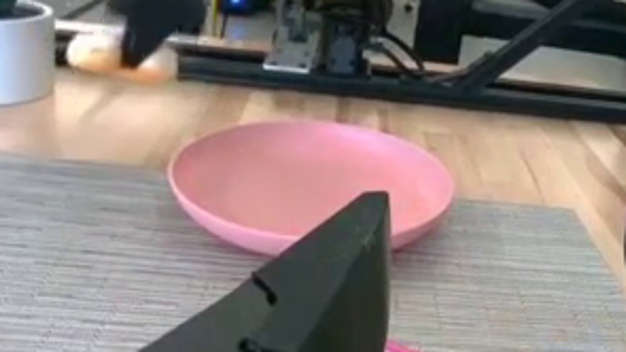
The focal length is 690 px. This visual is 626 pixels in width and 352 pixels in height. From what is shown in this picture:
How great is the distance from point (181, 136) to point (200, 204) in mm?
160

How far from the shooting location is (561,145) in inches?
26.10

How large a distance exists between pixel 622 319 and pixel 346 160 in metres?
0.241

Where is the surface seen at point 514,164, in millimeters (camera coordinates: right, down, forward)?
(185, -10, 612)

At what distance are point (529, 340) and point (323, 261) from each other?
1.127 ft

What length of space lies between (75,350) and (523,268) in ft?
0.889

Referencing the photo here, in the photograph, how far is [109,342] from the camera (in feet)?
1.243

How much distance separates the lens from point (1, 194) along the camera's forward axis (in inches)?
19.92

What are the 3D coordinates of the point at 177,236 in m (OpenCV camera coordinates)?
(-0.082, 0.037, 0.466)

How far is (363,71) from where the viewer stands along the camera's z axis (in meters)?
0.757

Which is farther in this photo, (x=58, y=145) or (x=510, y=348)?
(x=58, y=145)

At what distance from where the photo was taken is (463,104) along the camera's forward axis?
0.743m

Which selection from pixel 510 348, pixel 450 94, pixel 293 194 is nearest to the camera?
pixel 510 348

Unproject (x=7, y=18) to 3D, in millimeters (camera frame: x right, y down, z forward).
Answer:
(-251, -135, 628)

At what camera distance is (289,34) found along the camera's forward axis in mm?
766

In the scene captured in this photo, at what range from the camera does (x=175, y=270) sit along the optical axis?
43.6cm

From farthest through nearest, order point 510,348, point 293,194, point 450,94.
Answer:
1. point 450,94
2. point 293,194
3. point 510,348

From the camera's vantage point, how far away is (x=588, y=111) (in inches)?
29.07

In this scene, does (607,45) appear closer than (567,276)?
No

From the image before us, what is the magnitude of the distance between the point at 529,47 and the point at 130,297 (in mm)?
517

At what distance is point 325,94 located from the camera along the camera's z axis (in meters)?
0.733

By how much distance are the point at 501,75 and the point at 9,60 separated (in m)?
0.496
